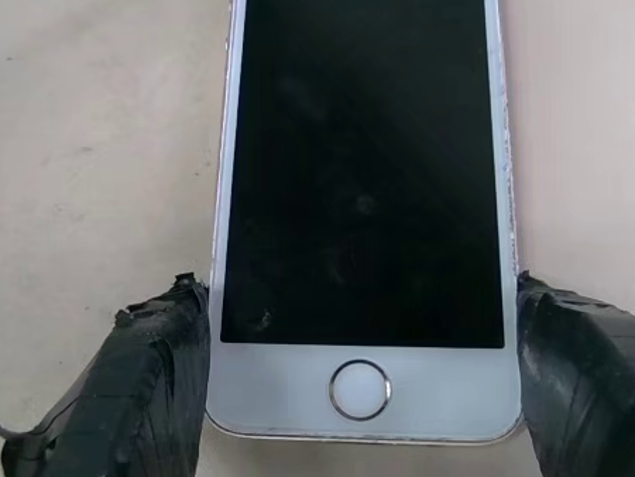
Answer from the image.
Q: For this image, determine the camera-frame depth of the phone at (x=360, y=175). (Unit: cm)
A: 10.7 centimetres
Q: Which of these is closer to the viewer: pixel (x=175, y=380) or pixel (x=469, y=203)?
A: Pixel (x=175, y=380)
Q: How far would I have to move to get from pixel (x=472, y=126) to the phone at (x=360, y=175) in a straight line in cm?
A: 2.3 centimetres
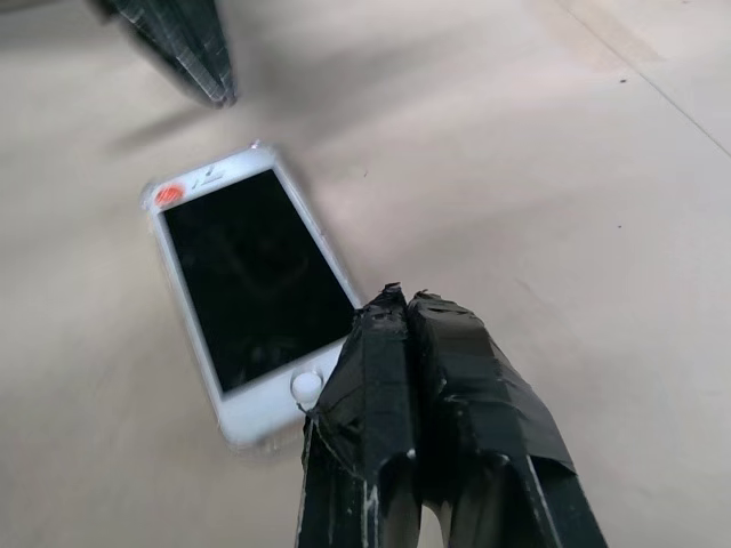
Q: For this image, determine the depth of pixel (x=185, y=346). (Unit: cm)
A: 15.5 centimetres
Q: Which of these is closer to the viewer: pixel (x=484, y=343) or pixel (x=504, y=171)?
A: Pixel (x=484, y=343)
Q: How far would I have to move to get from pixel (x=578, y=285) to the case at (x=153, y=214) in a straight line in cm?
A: 16.5 centimetres
